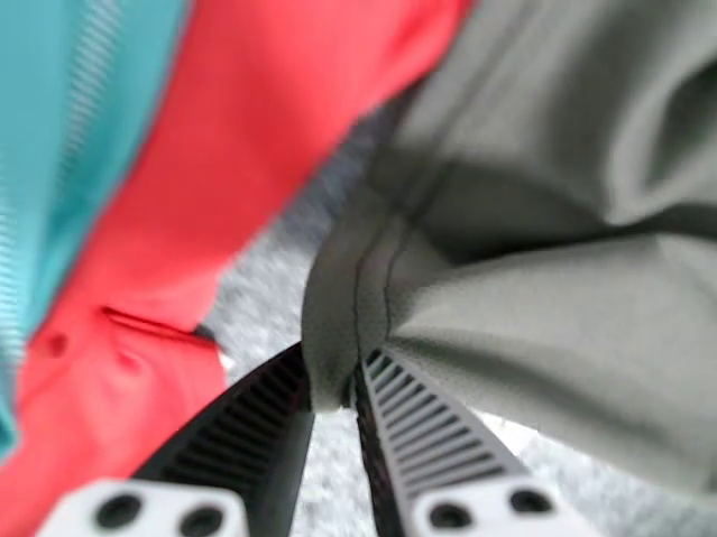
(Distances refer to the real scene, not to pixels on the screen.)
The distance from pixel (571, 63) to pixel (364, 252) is 70 mm.
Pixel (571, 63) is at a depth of 128 mm.
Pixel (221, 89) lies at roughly 119 mm from the camera.
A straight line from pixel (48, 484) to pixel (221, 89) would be 143 mm long.
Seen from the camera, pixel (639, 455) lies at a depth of 166 mm.
